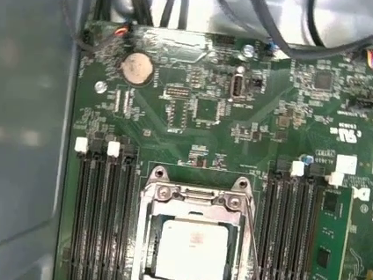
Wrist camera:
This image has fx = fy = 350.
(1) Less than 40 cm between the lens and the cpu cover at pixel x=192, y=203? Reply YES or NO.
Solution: YES
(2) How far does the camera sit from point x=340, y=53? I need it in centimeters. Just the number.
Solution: 22.9
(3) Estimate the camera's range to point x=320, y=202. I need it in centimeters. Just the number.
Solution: 22.4
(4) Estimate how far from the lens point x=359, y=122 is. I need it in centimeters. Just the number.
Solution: 23.6
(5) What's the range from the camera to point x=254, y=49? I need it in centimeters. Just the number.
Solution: 23.8
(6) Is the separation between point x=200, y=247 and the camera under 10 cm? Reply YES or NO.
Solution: NO
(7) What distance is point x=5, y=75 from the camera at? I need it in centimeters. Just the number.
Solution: 14.5
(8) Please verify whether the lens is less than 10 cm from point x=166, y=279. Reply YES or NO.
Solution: NO
